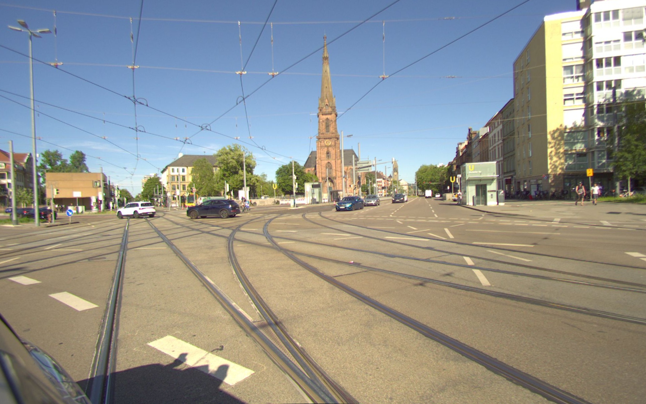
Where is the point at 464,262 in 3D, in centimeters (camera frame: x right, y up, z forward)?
(332, -136, 761)

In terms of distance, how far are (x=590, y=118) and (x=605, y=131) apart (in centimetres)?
238

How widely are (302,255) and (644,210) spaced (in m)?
24.9

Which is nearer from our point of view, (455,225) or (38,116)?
(455,225)

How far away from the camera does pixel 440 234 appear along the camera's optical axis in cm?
1319

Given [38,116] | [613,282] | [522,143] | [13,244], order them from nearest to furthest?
[613,282] → [13,244] → [38,116] → [522,143]

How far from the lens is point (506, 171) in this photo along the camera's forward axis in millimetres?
64204

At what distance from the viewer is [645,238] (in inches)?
406

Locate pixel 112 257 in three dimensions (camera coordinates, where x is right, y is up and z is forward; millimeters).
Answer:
(-6213, -1666, 10165)

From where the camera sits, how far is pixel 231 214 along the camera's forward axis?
28189 millimetres

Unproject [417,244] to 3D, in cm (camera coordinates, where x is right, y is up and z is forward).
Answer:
(314, -134, 1061)

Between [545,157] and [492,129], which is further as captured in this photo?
[492,129]

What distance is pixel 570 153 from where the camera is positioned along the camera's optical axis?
139 ft

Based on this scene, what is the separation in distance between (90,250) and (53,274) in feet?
14.9

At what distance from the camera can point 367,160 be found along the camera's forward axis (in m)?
46.7

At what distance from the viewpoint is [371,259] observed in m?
8.45

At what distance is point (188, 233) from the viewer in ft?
56.3

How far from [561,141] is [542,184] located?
19.4 feet

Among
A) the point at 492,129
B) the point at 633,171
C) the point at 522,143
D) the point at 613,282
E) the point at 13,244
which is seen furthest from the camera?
the point at 492,129

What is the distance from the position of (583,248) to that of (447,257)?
3641mm

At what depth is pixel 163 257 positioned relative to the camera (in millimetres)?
9750

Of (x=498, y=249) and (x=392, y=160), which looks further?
(x=392, y=160)

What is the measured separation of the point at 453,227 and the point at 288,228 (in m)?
8.27
